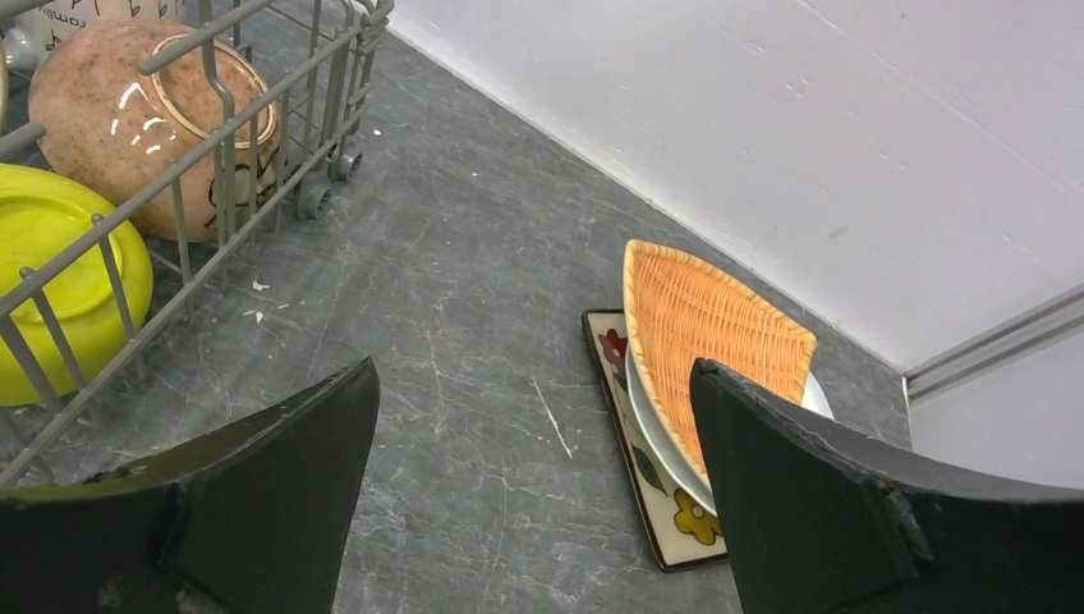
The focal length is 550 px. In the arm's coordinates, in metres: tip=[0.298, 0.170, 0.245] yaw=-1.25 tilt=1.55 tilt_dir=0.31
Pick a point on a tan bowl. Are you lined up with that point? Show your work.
Tan bowl: pixel (125, 120)
Spot straight below the gripper: (379, 565)
Error right in the image ≈ -0.176 m
Error up in the image ≈ 0.163 m
Image right, in the arm's axes = (cos(yaw), sin(yaw)) = (cos(-1.25), sin(-1.25)) = (0.315, -0.949)
Image up, in the arm's axes = (-sin(yaw), cos(yaw)) = (0.949, 0.315)
Move = error right × image right + error up × image up = -0.176 × (0.315, -0.949) + 0.163 × (0.949, 0.315) = (0.099, 0.218) m
New position = tip + move = (0.298, 0.170) + (0.099, 0.218) = (0.397, 0.388) m
Distance to move = √(0.099² + 0.218²) = 0.239 m
Lined up (within 0.02 m)? 0.239 ≥ 0.02, so no
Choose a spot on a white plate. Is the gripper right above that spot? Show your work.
White plate: pixel (642, 412)
Spot straight below the gripper: (379, 565)
Error right in the image ≈ 0.156 m
Error up in the image ≈ 0.102 m
Image right, in the arm's axes = (cos(yaw), sin(yaw)) = (cos(-1.25), sin(-1.25)) = (0.315, -0.949)
Image up, in the arm's axes = (-sin(yaw), cos(yaw)) = (0.949, 0.315)
Move = error right × image right + error up × image up = 0.156 × (0.315, -0.949) + 0.102 × (0.949, 0.315) = (0.146, -0.116) m
New position = tip + move = (0.298, 0.170) + (0.146, -0.116) = (0.444, 0.054) m
Distance to move = √(0.146² + (-0.116)²) = 0.186 m
Lined up (within 0.02 m)? 0.186 ≥ 0.02, so no
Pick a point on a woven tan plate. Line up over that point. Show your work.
Woven tan plate: pixel (698, 316)
Spot straight below the gripper: (379, 565)
Error right in the image ≈ 0.224 m
Error up in the image ≈ 0.205 m
Image right, in the arm's axes = (cos(yaw), sin(yaw)) = (cos(-1.25), sin(-1.25)) = (0.315, -0.949)
Image up, in the arm's axes = (-sin(yaw), cos(yaw)) = (0.949, 0.315)
Move = error right × image right + error up × image up = 0.224 × (0.315, -0.949) + 0.205 × (0.949, 0.315) = (0.265, -0.148) m
New position = tip + move = (0.298, 0.170) + (0.265, -0.148) = (0.563, 0.022) m
Distance to move = √(0.265² + (-0.148)²) = 0.304 m
Lined up before the move (within 0.02 m)? 0.304 ≥ 0.02, so no
